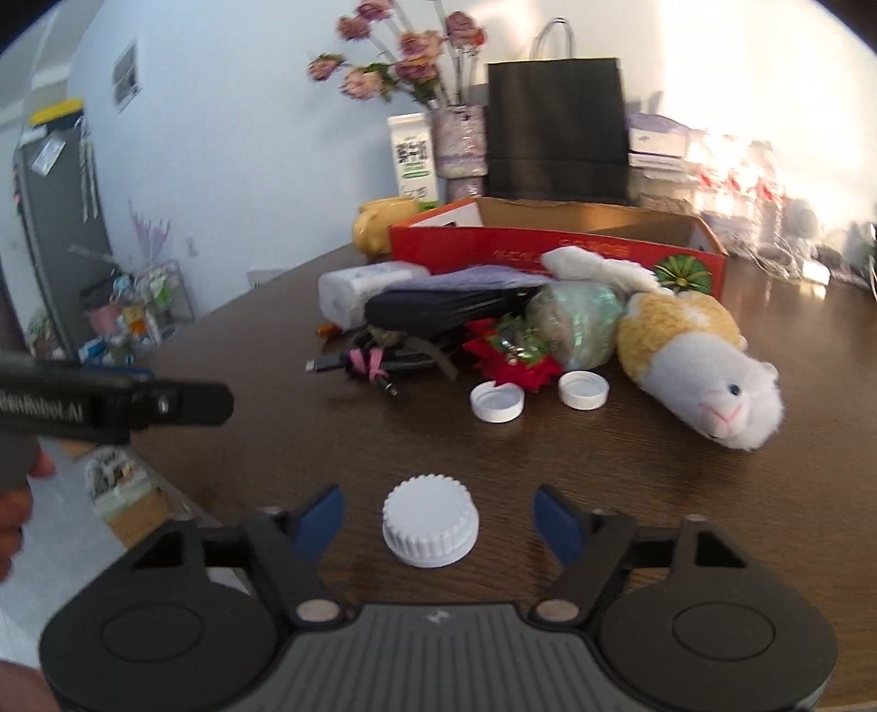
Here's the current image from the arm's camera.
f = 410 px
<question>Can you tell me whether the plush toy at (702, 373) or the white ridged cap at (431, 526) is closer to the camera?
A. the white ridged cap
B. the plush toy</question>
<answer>A</answer>
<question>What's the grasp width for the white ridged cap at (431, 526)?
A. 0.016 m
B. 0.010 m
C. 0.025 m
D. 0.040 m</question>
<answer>D</answer>
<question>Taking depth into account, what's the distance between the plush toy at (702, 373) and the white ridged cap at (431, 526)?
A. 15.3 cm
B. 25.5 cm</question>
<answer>A</answer>
